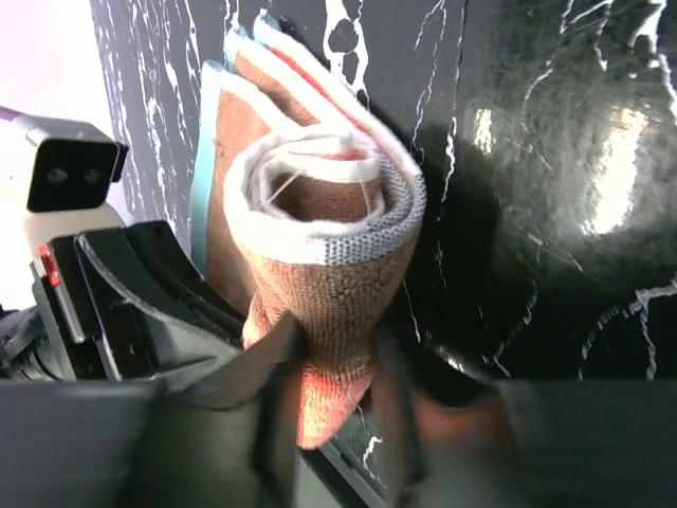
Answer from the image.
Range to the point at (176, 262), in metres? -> 0.222 m, roughly.
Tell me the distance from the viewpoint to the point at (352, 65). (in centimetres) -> Maybe 14.2 cm.
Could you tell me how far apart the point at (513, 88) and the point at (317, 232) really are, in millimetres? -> My estimate is 58 mm.
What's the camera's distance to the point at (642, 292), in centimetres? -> It's roughly 8.5 cm from the lens.
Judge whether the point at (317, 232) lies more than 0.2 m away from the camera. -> no
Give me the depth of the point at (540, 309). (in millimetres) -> The point at (540, 309) sits about 104 mm away.
